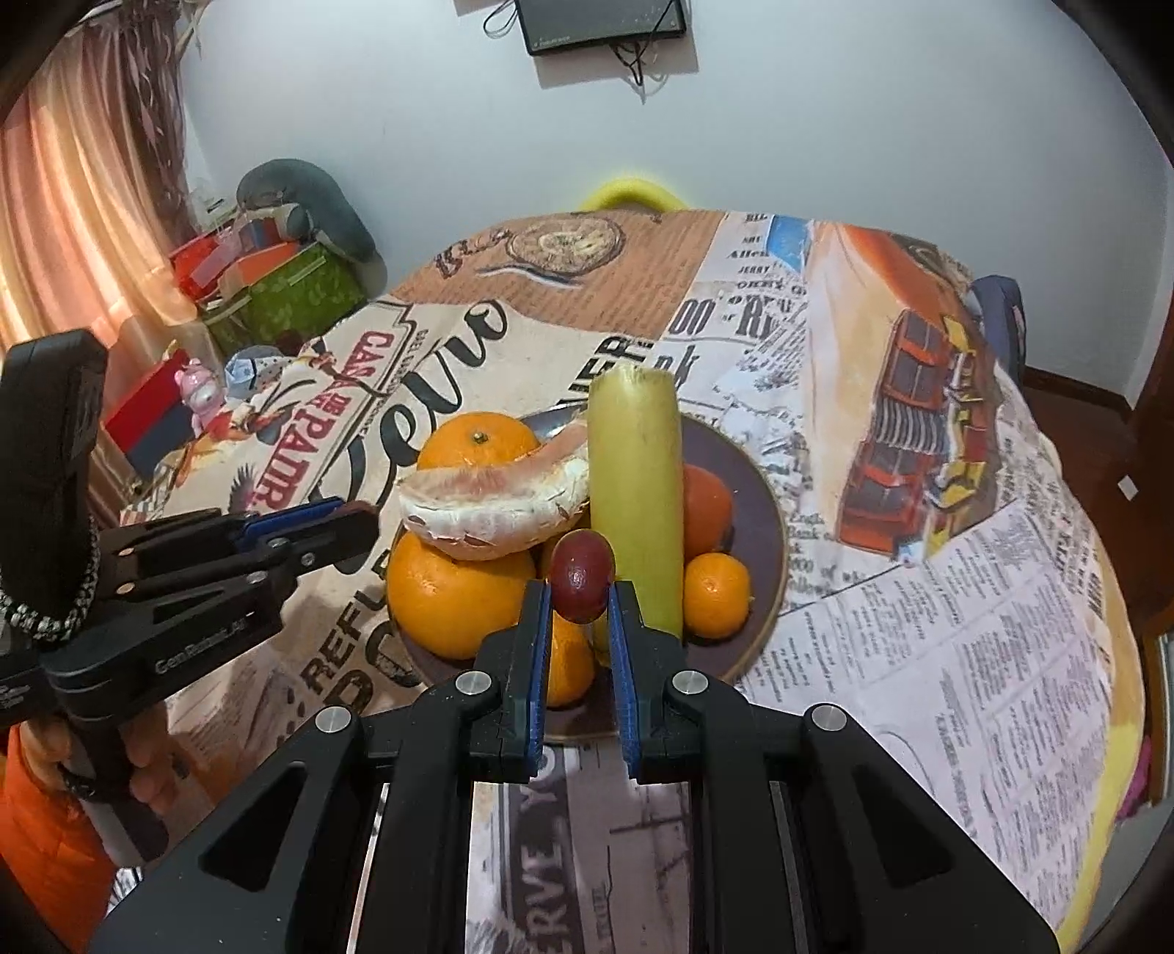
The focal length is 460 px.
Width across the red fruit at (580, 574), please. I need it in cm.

Roughly 1.6cm

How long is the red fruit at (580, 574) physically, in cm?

Roughly 2.5cm

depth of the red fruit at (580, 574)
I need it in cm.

Roughly 11.5cm

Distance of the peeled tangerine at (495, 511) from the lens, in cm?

Roughly 15.8cm

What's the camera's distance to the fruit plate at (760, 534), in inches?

Roughly 7.7in

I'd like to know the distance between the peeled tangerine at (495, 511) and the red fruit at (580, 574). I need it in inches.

Roughly 2.1in

